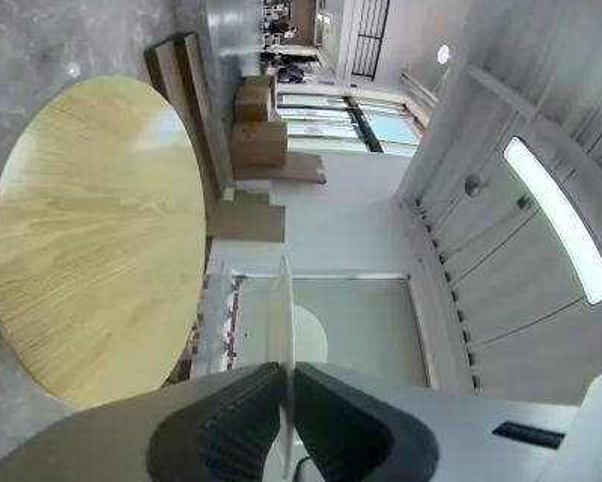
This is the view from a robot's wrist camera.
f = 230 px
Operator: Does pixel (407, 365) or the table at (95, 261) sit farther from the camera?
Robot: Pixel (407, 365) is more distant.
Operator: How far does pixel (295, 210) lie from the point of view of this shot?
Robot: Around 2.91 m.
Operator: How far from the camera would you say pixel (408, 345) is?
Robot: Somewhere near 2.25 m.
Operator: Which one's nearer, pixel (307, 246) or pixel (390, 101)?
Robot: It looks like pixel (307, 246) is nearer.
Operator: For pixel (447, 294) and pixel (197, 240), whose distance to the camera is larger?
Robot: Pixel (447, 294), it's more distant.
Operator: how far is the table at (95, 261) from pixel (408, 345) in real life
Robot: Roughly 2.73 m in a straight line.
